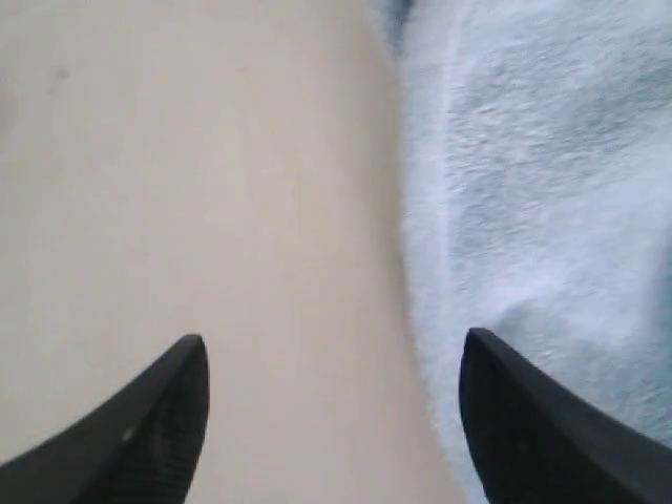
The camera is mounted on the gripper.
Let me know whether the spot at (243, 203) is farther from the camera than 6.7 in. Yes
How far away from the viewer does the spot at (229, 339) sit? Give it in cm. 24.4
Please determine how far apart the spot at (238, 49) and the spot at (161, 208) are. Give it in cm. 10.5
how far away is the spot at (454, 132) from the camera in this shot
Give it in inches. 8.0
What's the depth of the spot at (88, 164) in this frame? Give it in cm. 30.5
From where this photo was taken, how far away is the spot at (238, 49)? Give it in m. 0.307
